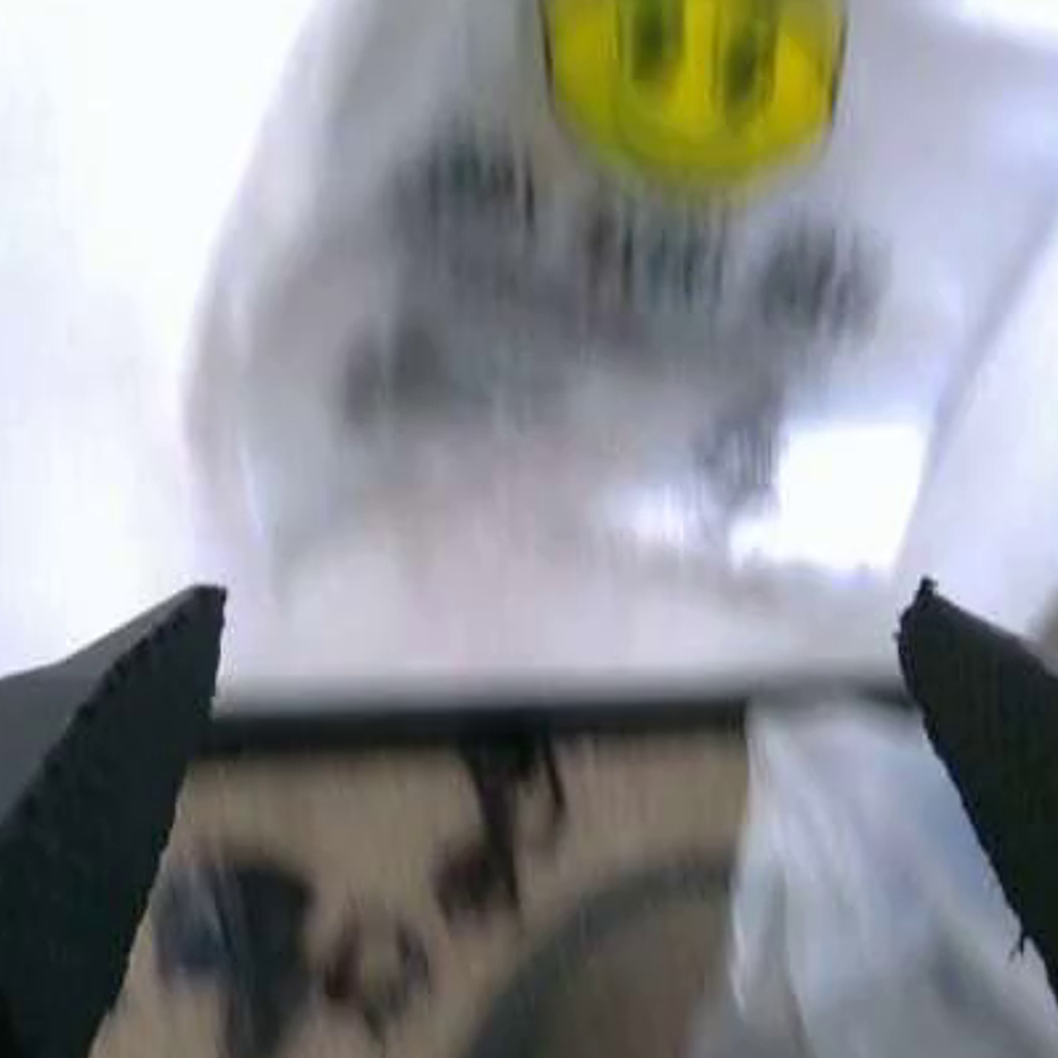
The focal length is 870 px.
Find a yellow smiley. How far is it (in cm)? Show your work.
Position in the image: (695, 78)
Edge pixels: (551, 82), (838, 82)
Size in the image = 838 - 551 = 287 px
Physical size ~ 10.2 cm
Depth = focal length * physical size / size in the image = 870 * 10.2 / 287 = 30.9 cm
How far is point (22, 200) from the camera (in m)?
0.304
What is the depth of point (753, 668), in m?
0.606
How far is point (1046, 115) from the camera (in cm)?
31.8
